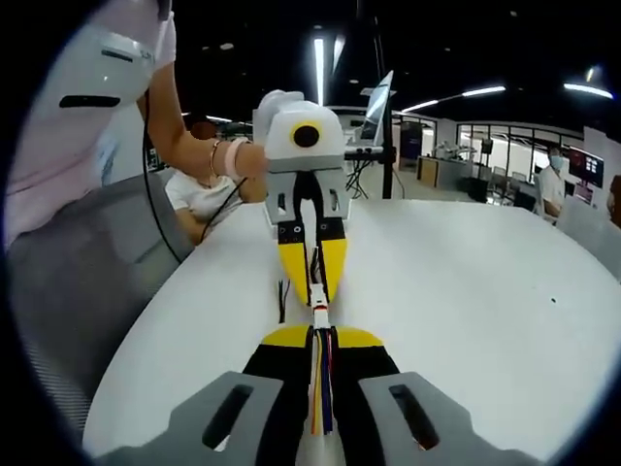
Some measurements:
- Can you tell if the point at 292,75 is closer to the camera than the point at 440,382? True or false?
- False.
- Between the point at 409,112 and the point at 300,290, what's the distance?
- 647.9 cm.
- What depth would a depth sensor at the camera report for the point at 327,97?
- 469.2 cm.
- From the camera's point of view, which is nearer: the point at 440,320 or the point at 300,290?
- The point at 300,290.
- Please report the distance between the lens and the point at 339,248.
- 16.4 cm.
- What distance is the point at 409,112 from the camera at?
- 472.3 cm.
